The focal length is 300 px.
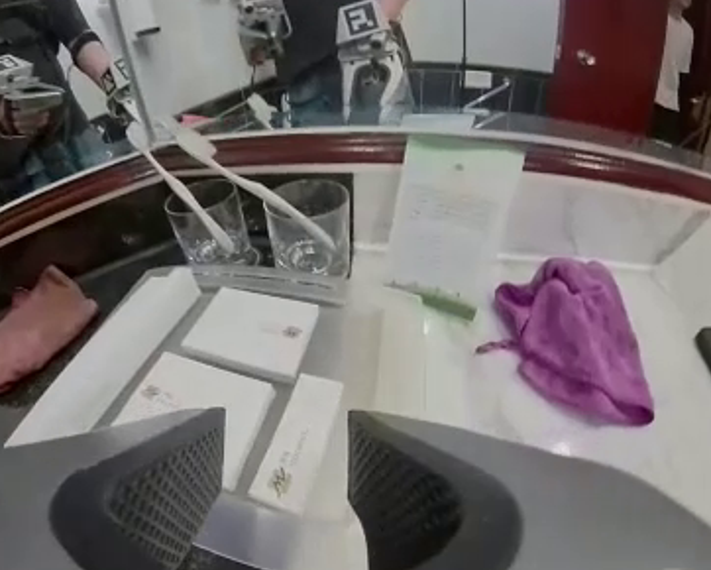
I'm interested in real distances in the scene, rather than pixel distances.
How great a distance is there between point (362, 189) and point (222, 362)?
0.214 meters

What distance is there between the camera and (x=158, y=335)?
0.609 feet

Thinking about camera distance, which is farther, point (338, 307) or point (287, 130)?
point (287, 130)

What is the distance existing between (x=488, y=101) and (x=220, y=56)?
1.951m

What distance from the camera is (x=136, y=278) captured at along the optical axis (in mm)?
299

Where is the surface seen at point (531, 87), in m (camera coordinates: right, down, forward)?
(1.366, -1.399, 1.847)

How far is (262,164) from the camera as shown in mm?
279

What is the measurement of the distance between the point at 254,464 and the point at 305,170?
10.10 inches

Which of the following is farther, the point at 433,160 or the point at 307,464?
the point at 433,160

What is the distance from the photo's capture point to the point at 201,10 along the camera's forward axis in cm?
64.0

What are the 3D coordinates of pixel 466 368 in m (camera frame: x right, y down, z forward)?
(0.090, 0.067, 0.237)

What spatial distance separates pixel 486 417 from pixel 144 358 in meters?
0.247

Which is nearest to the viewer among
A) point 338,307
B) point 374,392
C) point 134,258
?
point 374,392

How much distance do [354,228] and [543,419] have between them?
254 millimetres

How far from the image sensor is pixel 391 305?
0.232 metres

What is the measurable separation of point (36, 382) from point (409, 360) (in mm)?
347

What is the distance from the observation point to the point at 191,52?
2.142 feet

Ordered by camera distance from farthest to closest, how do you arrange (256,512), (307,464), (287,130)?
(287,130) > (307,464) > (256,512)

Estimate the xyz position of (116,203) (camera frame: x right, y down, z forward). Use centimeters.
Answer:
(-28.6, -9.8, 27.7)

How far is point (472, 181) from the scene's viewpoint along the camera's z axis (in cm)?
22.4

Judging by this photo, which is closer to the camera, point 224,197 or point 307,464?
point 307,464

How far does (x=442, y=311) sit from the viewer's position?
27.4 cm

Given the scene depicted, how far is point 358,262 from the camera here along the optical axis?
0.326 m
